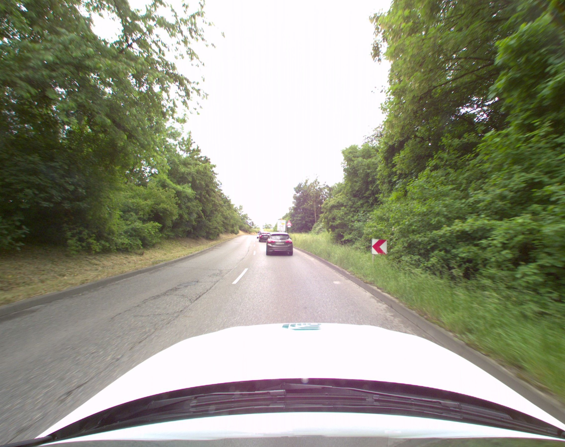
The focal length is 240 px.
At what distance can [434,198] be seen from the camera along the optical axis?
224 inches

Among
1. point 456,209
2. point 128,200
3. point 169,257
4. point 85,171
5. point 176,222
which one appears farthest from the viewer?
point 176,222

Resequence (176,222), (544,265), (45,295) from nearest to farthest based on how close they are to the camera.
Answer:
(544,265), (45,295), (176,222)

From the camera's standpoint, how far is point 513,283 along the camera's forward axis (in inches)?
123

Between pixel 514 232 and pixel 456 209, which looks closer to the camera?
pixel 514 232

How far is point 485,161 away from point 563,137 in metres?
1.03

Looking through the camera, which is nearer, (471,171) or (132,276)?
(471,171)

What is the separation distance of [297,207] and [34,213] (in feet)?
157

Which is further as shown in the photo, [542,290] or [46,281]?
[46,281]

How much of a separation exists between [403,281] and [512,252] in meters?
1.87

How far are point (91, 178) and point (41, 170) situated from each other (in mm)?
2016

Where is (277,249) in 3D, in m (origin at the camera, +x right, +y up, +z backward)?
(-0.29, -1.62, -15.22)

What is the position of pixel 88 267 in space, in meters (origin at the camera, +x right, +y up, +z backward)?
(-6.82, -1.53, -8.95)

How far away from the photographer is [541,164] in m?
3.47

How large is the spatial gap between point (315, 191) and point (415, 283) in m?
47.9

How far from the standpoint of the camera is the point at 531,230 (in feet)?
10.2

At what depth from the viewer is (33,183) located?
24.2 feet

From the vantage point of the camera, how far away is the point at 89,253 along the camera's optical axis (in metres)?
10.0

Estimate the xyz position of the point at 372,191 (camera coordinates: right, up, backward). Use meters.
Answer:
(6.75, 2.31, -17.50)

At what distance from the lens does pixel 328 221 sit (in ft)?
58.8

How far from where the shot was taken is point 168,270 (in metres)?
9.79

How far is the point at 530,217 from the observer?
3501 millimetres

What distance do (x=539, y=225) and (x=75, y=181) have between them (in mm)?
11951
